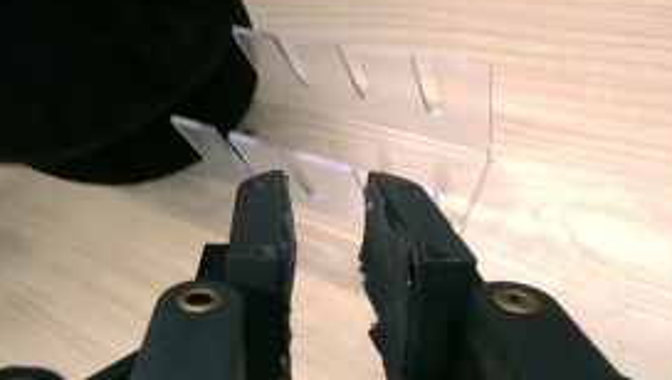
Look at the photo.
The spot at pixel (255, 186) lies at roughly 106 mm from the camera.
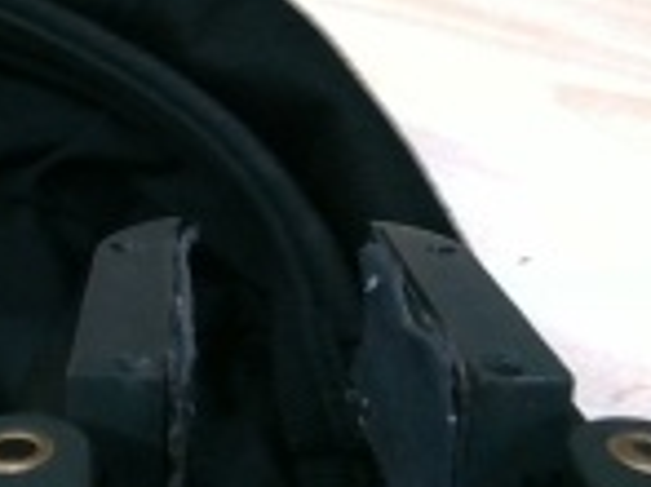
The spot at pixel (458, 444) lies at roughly 80 mm from the camera.
